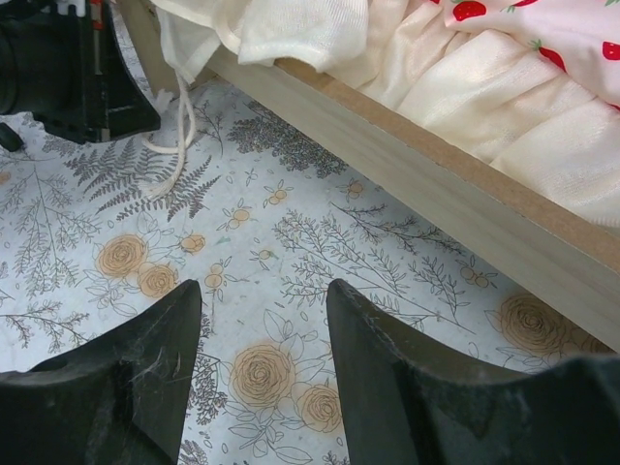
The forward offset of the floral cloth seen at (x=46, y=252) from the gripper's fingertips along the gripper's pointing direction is 126 mm.
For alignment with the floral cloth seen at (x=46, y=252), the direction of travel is left.
